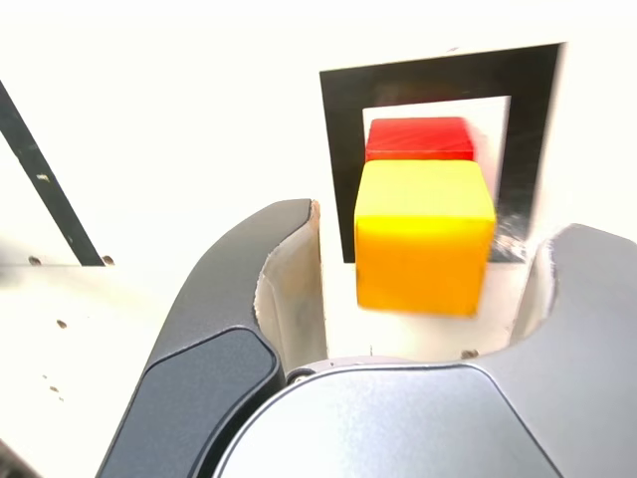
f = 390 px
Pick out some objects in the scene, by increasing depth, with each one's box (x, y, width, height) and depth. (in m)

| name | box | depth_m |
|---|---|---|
| yellow cube | [354, 159, 142, 157] | 0.114 |
| red cube | [365, 118, 109, 43] | 0.154 |

